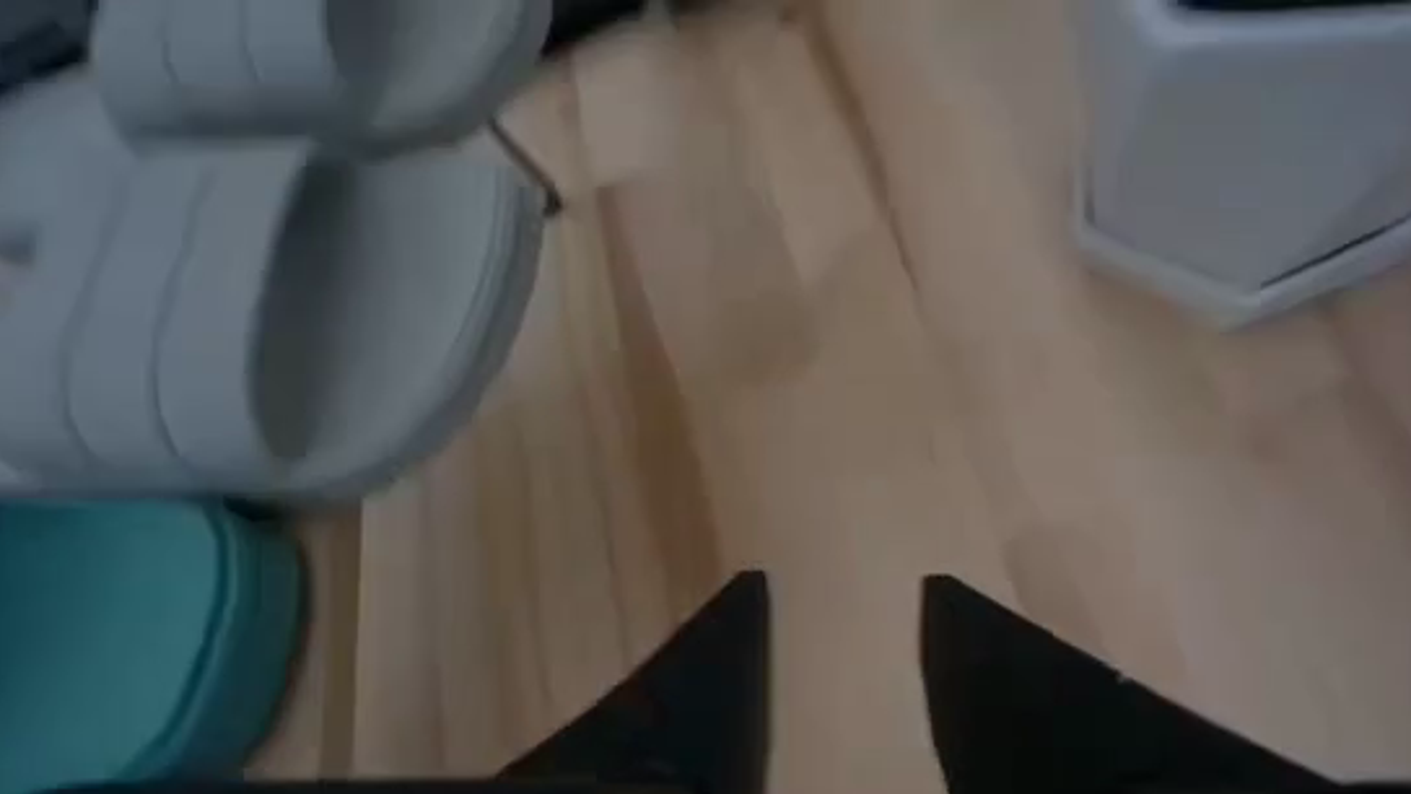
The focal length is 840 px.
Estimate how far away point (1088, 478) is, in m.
0.32
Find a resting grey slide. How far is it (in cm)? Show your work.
Pixel: (356, 73)
Opposite edges: (97, 75), (527, 75)
Apparent size = 527 - 97 = 430 px
Actual size: about 12.7 cm
Depth = focal length * actual size / apparent size = 840 * 12.7 / 430 = 24.8 cm
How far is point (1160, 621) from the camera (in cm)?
29.1
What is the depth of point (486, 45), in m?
0.25
